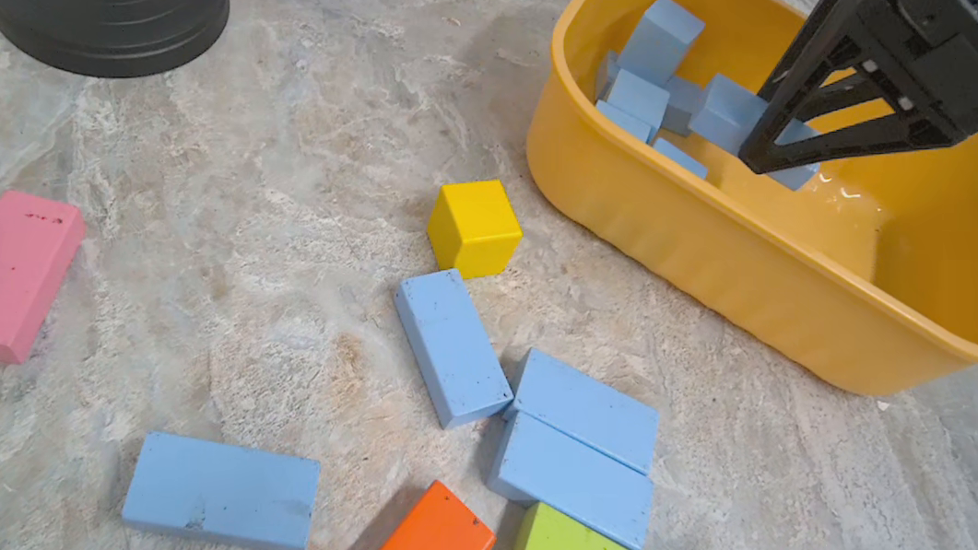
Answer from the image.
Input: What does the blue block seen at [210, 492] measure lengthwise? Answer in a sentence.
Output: It comes to about 0.057 meters.
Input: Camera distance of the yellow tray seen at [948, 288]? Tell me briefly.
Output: Close to 0.301 meters.
